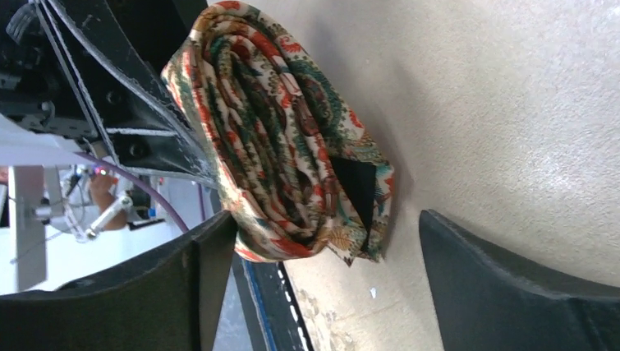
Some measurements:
The point at 609,53 sits 4 inches from the camera.
From where the picture was taken, the point at 374,62 is about 7 inches away.
The point at 300,6 is at a depth of 10 inches.
Along the depth axis, the point at 126,197 lies beyond the point at 496,325 by 64 inches.
Measured point to point, the point at 300,6 and the point at 495,7 are 6 inches apart.
